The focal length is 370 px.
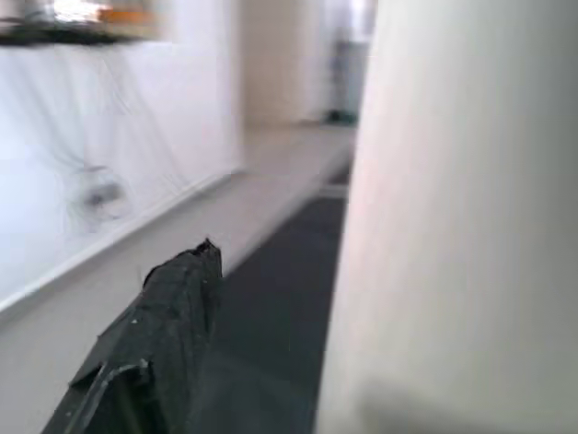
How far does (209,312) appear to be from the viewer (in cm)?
9.0

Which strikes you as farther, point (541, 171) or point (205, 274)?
point (205, 274)

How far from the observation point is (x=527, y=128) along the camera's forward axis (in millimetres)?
63

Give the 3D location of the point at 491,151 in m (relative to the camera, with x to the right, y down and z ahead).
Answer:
(0.036, -0.012, 0.065)

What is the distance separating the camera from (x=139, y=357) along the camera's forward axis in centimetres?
6.3

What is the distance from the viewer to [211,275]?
3.77 inches

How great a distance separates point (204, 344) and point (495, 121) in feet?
0.244

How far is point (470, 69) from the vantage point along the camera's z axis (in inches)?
2.58

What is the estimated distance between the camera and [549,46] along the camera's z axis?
6.1cm

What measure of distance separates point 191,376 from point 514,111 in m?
0.078

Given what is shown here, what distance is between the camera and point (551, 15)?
0.202ft

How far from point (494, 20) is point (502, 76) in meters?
0.010

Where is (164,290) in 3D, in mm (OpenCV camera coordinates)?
(-25, 15, 76)

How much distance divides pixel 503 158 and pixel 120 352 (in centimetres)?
7.4

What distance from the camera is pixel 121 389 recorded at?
2.39 inches

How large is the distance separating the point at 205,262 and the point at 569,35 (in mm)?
86

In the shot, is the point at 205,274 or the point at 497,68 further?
the point at 205,274

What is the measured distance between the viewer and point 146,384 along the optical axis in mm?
63

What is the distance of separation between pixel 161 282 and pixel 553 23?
87mm

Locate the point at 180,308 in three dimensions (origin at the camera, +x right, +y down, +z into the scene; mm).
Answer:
(-22, 18, 74)
